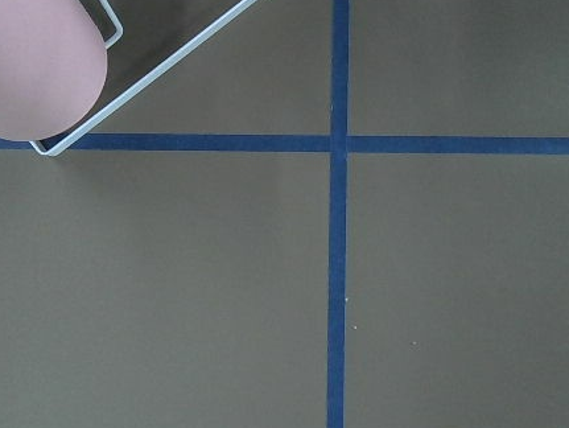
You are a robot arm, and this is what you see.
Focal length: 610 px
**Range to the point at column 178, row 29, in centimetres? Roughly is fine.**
35 centimetres.

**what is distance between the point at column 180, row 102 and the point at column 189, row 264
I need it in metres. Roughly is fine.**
0.10 metres.

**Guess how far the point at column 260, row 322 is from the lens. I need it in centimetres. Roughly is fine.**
36 centimetres.

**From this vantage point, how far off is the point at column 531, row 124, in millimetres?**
362 millimetres.

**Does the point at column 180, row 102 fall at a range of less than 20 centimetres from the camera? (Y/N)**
N.

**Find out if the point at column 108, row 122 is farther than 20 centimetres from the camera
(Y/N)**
Y.

